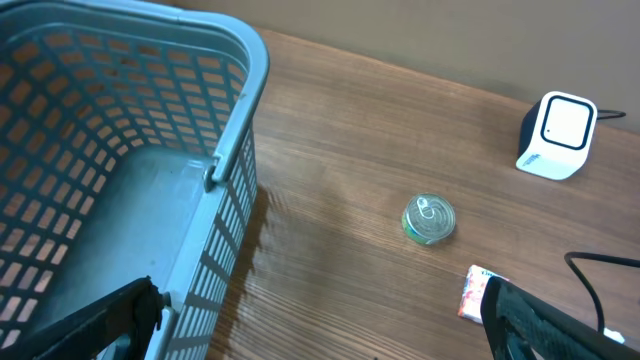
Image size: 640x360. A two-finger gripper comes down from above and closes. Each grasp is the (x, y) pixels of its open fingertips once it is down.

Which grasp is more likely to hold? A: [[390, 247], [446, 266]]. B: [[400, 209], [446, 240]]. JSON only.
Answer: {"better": "B", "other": "misses"}

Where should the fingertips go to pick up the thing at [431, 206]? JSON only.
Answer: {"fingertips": [[403, 202], [448, 240]]}

